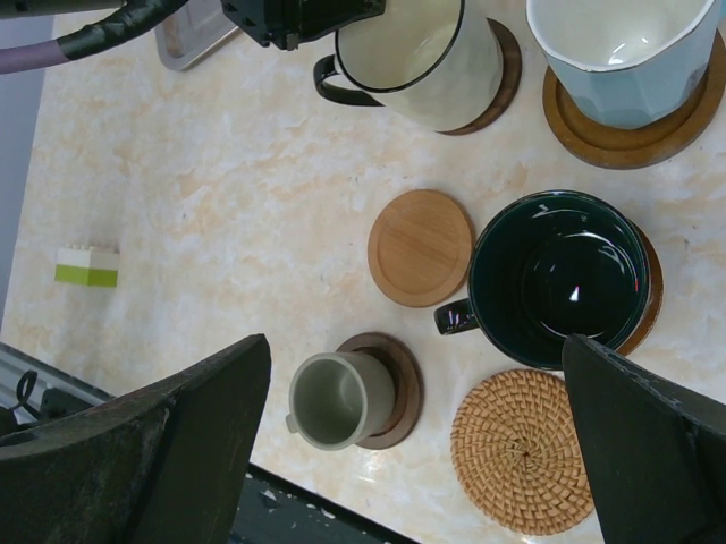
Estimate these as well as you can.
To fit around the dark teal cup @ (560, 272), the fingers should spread 0.09 m.
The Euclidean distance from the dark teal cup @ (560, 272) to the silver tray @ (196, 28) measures 0.46 m.
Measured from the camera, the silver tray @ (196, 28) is 0.51 m away.
